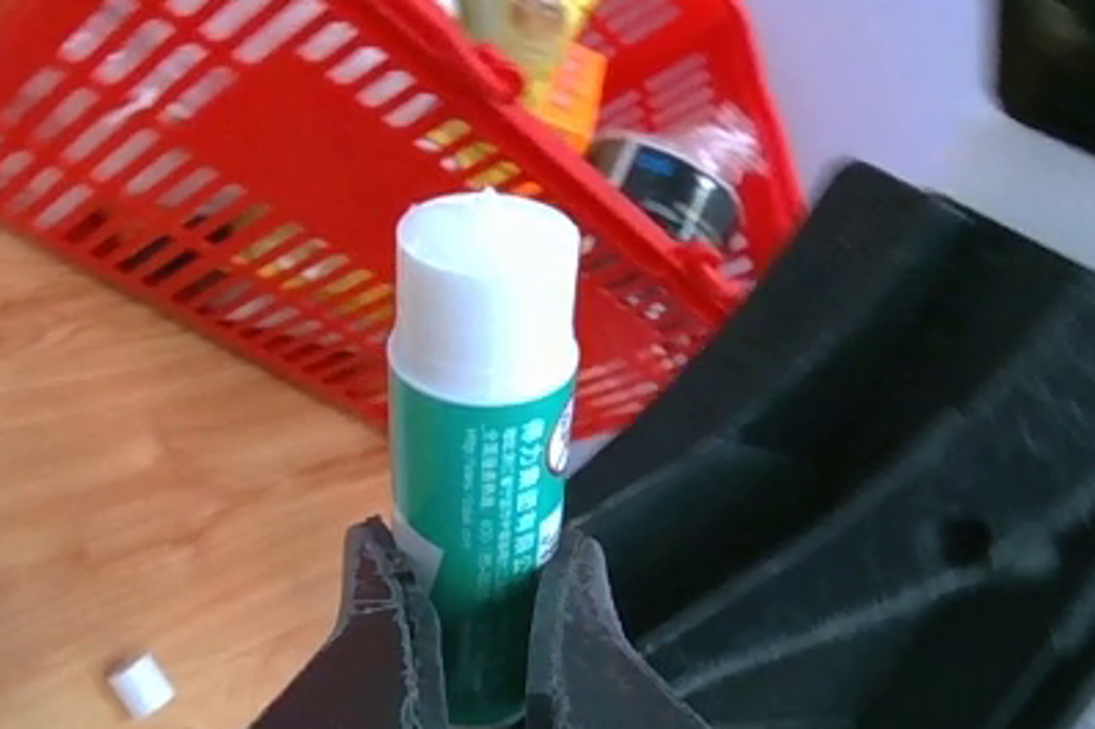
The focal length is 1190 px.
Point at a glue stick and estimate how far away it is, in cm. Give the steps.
Position in the image: (485, 444)
Opposite edges: (392, 464), (565, 464)
Apparent size = 565 - 392 = 173 px
True size ≈ 1.8 cm
Depth = focal length * true size / apparent size = 1190 * 1.8 / 173 = 12.4 cm
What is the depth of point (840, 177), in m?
0.19
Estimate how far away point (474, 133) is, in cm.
46.8
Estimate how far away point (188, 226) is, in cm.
53.5
